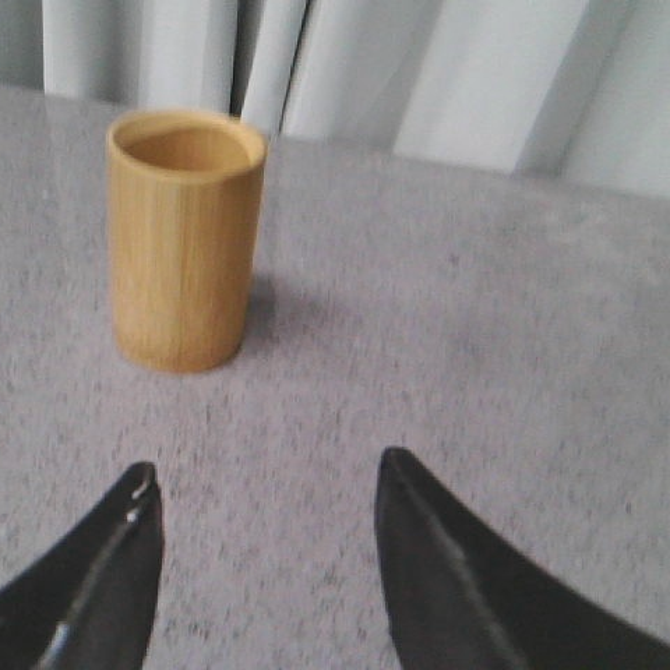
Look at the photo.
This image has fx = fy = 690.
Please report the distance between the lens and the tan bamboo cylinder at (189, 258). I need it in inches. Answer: Approx. 13.5 inches.
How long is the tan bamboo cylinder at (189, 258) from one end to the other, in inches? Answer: Approx. 5.7 inches.
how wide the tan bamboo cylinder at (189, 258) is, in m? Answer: Approx. 0.075 metres.
